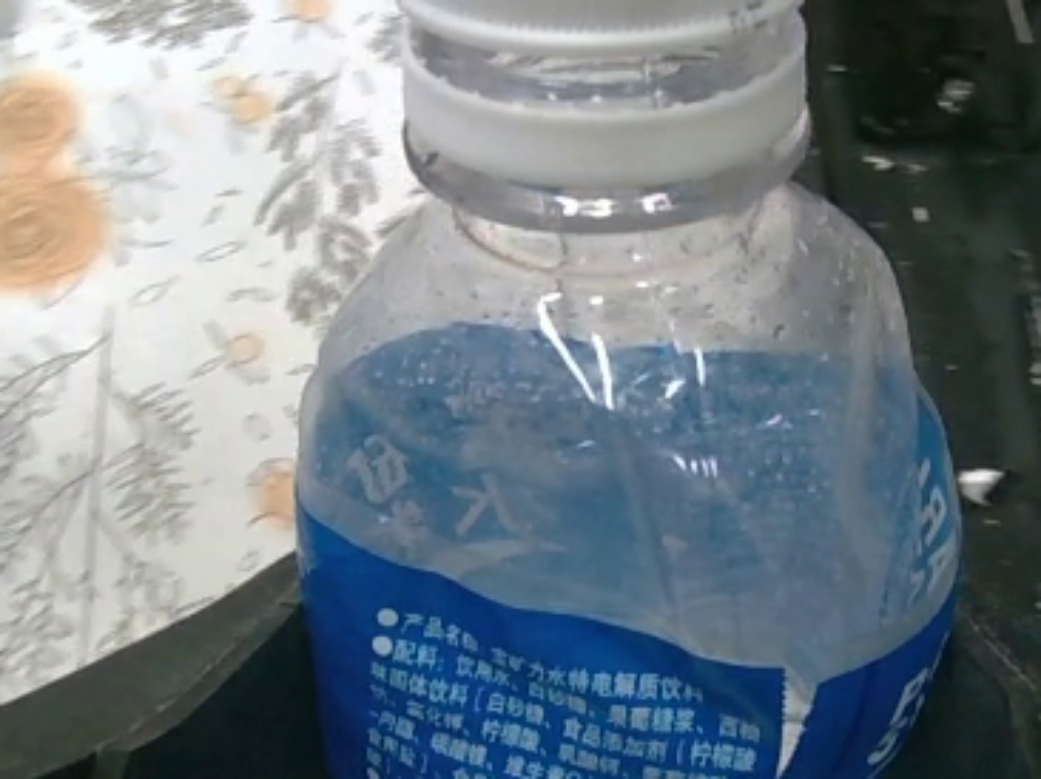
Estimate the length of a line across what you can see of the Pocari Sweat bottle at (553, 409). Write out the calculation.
True size ≈ 5.8 cm
Endpoints: (305, 409), (931, 409)
Size in pixels = 931 − 305 = 626 px
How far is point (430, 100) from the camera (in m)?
0.08
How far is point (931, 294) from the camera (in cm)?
37.2
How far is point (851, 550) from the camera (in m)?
0.09
